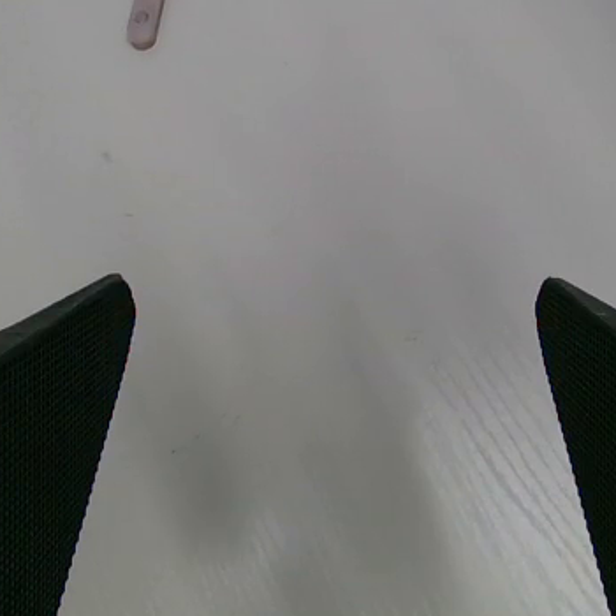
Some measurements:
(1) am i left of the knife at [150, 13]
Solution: No.
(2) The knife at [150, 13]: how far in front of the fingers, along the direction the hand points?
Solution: 18.0 cm from the fingertips.
